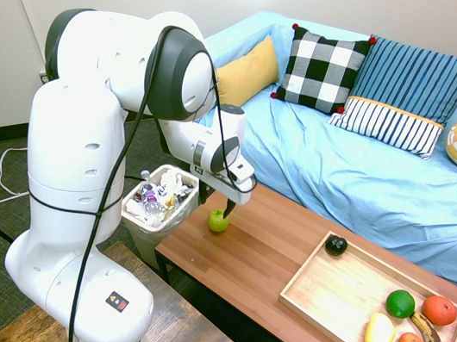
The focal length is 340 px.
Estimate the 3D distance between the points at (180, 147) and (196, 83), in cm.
43.0
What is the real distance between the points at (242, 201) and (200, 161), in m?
0.206
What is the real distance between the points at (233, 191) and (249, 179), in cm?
5.7
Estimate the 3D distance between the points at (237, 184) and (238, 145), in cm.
12.9
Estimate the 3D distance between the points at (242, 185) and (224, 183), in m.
0.065
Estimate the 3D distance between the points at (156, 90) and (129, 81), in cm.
3.4
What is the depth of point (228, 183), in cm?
94.3
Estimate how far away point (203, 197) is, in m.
1.061
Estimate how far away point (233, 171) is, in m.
0.890
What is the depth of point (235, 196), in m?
0.944
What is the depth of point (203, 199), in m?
1.067
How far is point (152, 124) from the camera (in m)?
0.396
